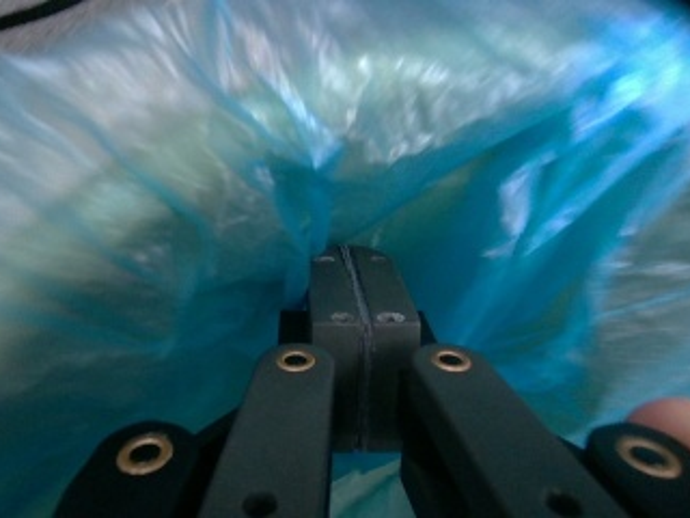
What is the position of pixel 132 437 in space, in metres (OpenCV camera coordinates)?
(-0.027, 0.022, 0.057)

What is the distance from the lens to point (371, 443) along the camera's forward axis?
0.087 metres

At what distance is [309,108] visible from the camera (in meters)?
0.139

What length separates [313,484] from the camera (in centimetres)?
4.9

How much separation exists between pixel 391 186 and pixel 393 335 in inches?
3.01

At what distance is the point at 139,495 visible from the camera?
0.159 ft

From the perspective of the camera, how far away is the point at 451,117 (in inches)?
5.77

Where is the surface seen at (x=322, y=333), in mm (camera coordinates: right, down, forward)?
(-4, 13, 81)

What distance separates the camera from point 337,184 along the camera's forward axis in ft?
0.473

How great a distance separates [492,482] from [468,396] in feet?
0.052

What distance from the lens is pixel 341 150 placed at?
0.463 feet

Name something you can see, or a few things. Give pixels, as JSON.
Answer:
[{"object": "blue bag", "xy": [315, 206]}]

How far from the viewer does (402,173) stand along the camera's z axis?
14.9 cm
